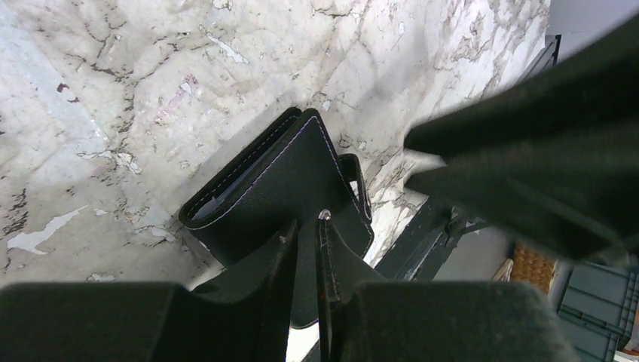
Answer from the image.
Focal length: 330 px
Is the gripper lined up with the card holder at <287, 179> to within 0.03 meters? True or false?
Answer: true
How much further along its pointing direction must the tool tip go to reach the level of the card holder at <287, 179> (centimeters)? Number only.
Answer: 1.2
